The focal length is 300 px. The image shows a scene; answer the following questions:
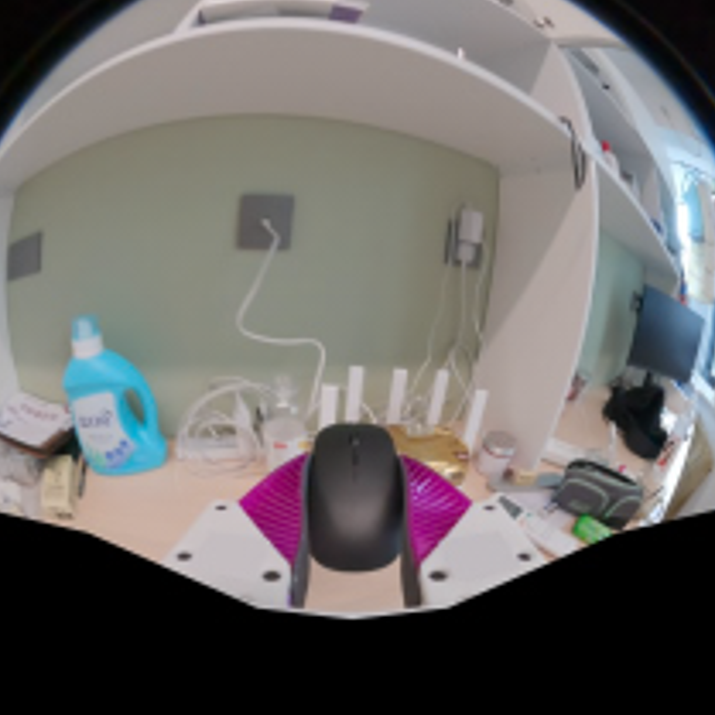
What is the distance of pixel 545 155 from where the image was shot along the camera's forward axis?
1.145ft

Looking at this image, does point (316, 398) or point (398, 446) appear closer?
point (398, 446)

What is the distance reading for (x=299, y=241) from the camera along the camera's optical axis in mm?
460

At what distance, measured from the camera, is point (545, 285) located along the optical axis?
1.464 ft

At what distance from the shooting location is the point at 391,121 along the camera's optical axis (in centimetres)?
38.6

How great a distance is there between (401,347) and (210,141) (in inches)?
20.65

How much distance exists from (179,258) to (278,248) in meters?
0.170

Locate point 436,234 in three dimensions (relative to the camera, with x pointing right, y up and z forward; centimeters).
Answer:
(15.1, 23.4, 52.4)

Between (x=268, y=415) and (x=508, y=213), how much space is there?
611 mm

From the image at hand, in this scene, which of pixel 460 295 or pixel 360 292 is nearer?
pixel 360 292

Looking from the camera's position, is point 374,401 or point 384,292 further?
point 374,401

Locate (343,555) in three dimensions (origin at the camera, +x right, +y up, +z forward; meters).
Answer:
(-0.006, -0.086, 0.109)

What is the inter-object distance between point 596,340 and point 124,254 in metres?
1.375

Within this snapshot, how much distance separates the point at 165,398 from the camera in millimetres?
478

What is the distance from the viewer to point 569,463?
0.412 metres

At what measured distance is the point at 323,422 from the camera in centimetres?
43.5

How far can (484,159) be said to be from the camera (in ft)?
1.578

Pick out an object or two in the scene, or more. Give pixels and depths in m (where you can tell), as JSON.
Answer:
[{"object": "white cable", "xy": [278, 340]}, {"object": "dark monitor", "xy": [672, 336]}, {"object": "pale green wall", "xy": [176, 258], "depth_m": 0.406}, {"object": "black mouse", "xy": [354, 490]}, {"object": "blue detergent bottle", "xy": [111, 405], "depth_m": 0.339}, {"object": "socket plate", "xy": [271, 220], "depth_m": 0.429}]
